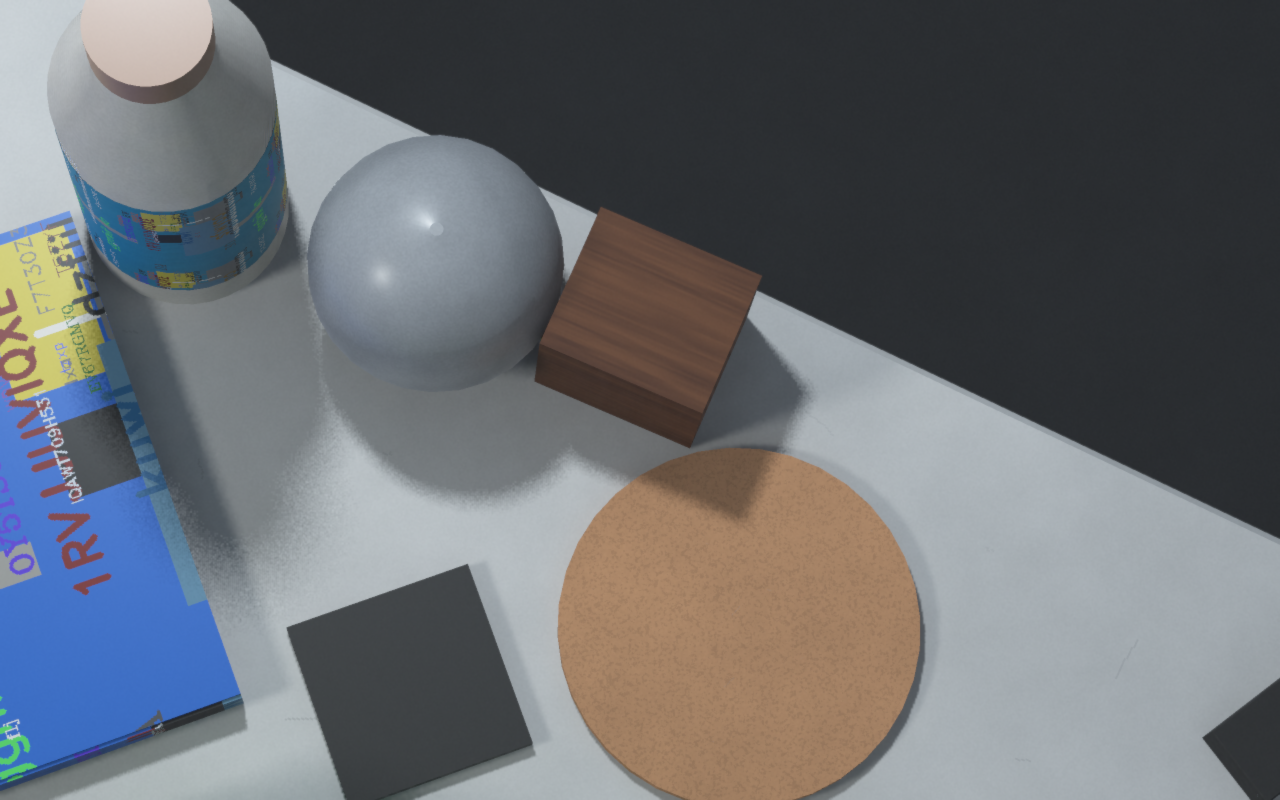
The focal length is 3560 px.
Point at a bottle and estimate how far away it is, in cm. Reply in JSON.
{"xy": [172, 143], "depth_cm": 83.7}
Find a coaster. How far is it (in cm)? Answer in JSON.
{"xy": [738, 627], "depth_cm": 93.7}
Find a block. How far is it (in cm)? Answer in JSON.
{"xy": [645, 327], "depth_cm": 91.4}
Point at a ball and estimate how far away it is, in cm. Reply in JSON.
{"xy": [435, 263], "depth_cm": 89.0}
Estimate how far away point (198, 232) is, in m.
0.887
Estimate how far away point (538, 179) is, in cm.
170.3
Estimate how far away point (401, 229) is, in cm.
89.2
